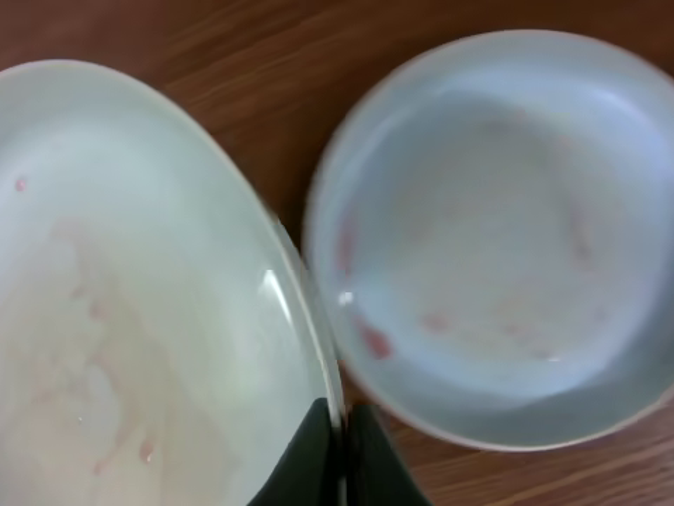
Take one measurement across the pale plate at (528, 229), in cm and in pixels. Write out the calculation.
Real size ≈ 18.7 cm
Edges: (462, 41), (599, 435)
Size in pixels = √((599 − 462)² + (435 − 41)²) = 417 px
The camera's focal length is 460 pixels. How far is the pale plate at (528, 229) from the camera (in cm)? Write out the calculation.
Depth = focal length × real size ÷ size in pixels = 460 × 18.7 ÷ 417 = 20.6 cm
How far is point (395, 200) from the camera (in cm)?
22.8
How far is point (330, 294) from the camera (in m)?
0.218
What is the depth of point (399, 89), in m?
0.206
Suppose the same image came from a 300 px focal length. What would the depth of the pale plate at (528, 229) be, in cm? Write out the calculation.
Depth = focal length × real size ÷ size in pixels = 300 × 18.7 ÷ 417 = 13.5 cm
